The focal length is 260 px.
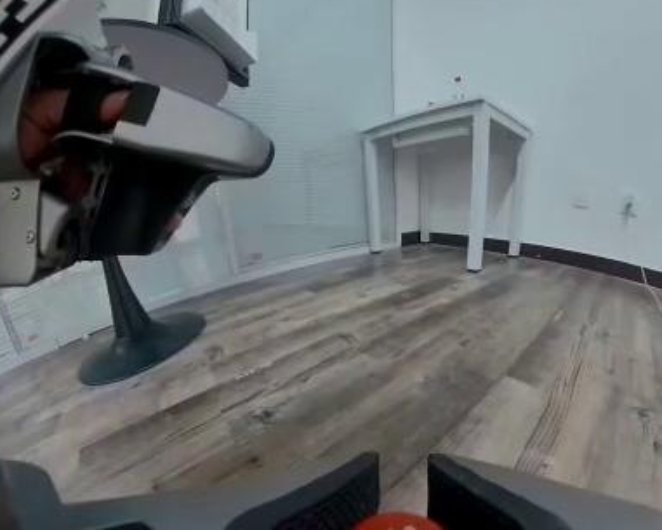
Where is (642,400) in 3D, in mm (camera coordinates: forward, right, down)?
(213, 536, 211)

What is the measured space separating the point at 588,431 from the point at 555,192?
138.4 centimetres

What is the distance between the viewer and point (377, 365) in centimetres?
48.7

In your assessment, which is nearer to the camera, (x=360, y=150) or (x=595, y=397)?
(x=595, y=397)

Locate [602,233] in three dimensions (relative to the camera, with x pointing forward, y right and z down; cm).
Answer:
(91.2, 132.7, -24.8)

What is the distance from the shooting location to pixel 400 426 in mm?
321

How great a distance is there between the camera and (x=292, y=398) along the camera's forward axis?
42.7cm

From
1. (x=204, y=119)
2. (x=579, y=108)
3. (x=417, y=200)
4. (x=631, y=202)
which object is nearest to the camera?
(x=204, y=119)

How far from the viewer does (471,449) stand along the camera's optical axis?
0.25 metres

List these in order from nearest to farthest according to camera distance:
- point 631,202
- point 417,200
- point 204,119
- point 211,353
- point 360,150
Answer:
point 204,119 → point 211,353 → point 631,202 → point 360,150 → point 417,200

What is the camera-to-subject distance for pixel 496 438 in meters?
0.26

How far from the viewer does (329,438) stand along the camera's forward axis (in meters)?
0.33

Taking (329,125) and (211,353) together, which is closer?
(211,353)

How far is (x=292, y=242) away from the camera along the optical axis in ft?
4.85

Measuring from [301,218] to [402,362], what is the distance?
3.731 ft

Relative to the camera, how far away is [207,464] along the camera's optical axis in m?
0.31

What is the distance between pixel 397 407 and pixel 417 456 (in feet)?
0.33

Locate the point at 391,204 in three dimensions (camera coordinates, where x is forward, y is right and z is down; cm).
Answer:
(179.3, 39.9, -42.4)

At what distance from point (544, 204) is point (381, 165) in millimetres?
1016

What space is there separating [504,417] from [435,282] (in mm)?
715

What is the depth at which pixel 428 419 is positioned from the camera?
323mm

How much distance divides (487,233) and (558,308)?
3.236ft

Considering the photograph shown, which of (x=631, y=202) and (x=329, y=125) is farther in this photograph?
(x=329, y=125)
